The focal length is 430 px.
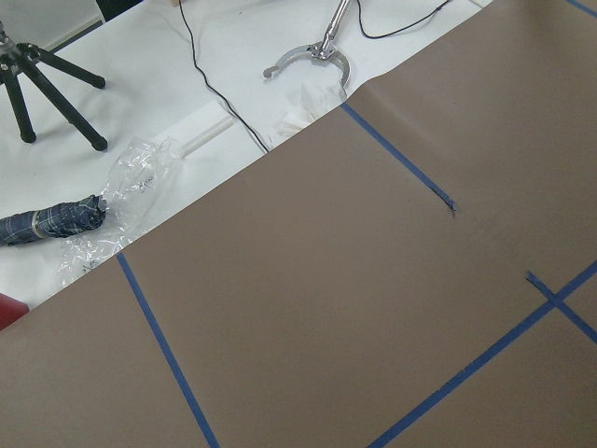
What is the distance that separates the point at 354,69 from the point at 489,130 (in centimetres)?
33.6

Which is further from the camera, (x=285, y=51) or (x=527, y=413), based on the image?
(x=285, y=51)

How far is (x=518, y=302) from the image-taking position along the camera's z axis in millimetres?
496

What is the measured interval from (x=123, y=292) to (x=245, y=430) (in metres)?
0.251

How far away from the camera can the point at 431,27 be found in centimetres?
87.0

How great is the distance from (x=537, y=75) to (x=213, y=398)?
2.076ft

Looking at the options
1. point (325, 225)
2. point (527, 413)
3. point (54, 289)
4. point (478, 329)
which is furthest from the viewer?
point (54, 289)

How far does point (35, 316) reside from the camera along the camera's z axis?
0.599 metres

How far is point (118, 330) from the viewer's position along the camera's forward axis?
568mm

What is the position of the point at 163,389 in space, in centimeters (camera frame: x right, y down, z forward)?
(-16.3, 19.6, 52.2)

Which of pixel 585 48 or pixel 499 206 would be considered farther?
pixel 585 48

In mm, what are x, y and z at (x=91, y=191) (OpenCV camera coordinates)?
(-393, -66, 823)

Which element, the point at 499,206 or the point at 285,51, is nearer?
the point at 499,206

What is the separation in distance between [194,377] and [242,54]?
0.683 metres

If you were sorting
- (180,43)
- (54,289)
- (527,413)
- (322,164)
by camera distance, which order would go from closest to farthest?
1. (527,413)
2. (322,164)
3. (54,289)
4. (180,43)

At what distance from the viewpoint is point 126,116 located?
2.962 ft

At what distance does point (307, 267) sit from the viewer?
1.843ft

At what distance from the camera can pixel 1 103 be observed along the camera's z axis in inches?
38.96

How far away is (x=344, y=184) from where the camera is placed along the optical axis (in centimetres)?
61.0

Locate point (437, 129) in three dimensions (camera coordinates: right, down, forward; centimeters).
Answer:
(20.0, -14.0, 62.4)

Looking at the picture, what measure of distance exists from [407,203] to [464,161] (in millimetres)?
101

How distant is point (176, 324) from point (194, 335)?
30 mm

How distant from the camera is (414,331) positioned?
50.2 cm
